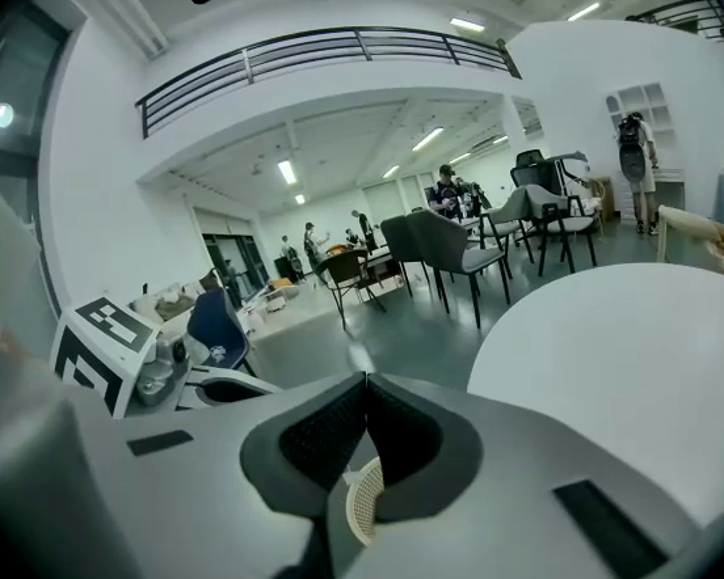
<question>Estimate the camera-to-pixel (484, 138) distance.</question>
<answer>about 435 cm</answer>
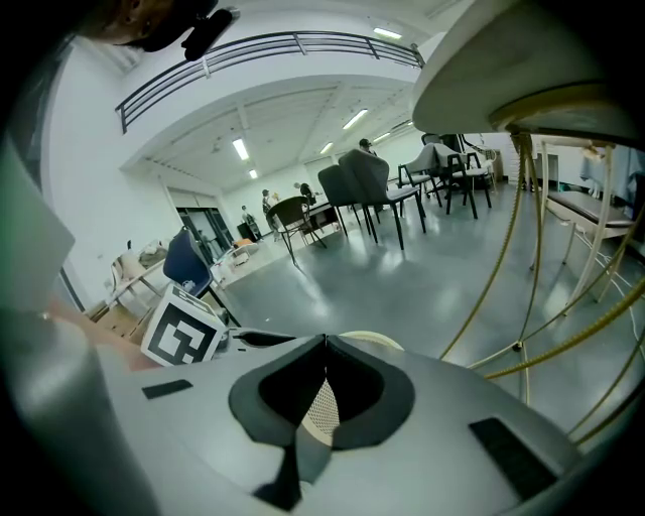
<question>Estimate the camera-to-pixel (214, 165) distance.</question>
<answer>about 336 cm</answer>
